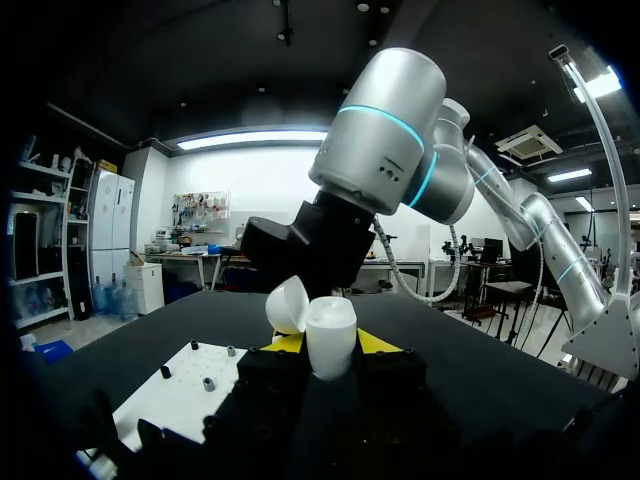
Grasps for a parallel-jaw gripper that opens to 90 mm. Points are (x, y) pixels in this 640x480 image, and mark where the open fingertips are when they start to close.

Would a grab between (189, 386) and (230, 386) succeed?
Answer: Yes

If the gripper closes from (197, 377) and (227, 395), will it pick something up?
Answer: Yes

